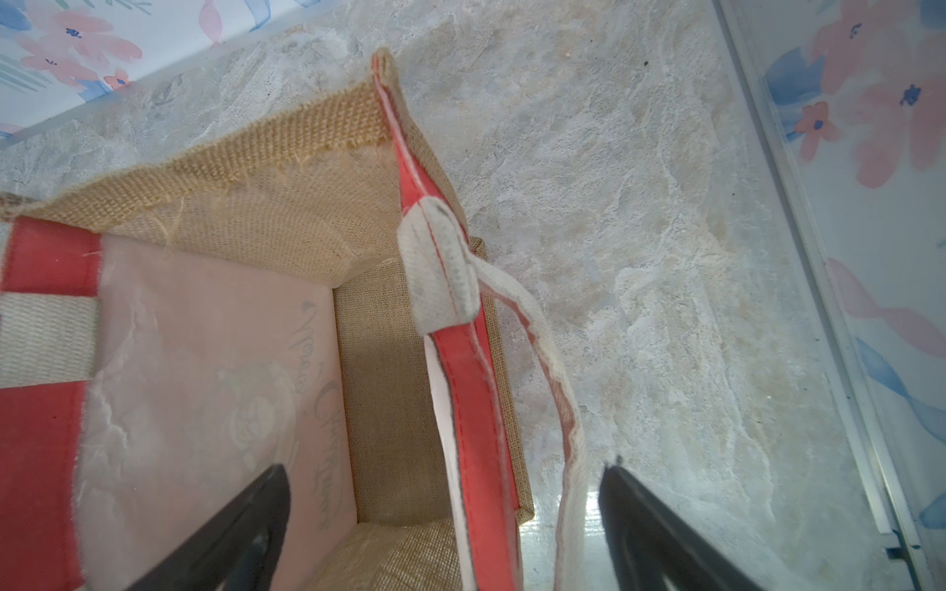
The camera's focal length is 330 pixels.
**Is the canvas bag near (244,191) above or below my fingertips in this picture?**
above

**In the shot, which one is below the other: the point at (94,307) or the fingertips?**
the fingertips

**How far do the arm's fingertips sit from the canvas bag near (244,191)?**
150 mm

